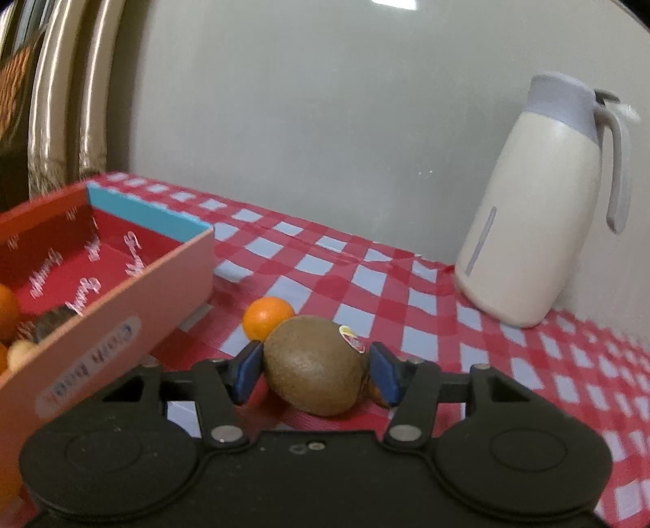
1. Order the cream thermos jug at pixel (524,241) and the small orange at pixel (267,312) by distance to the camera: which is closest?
the small orange
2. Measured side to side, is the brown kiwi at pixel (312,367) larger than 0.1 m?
no
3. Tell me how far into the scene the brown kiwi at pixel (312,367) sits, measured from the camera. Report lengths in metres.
0.125 m
